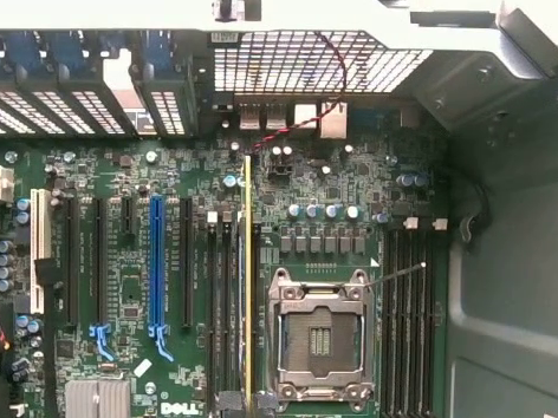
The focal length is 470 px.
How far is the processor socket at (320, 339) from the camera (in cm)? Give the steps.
Actual size: about 8.4 cm
Edges: (320, 282), (320, 400)
Size in pixels = 400 - 282 = 118 px
Depth = focal length * actual size / size in pixels = 470 * 8.4 / 118 = 33.5 cm
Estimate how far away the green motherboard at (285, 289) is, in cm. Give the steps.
Actual size: about 27.9 cm
Edges: (57, 308), (445, 276)
Size in pixels = sqrt((445 - 57)^2 + (308 - 276)^2) = 389 px
Depth = focal length * actual size / size in pixels = 470 * 27.9 / 389 = 33.7 cm
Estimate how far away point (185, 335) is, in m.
0.334
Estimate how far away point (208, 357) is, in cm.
33.0
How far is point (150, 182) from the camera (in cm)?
33.2
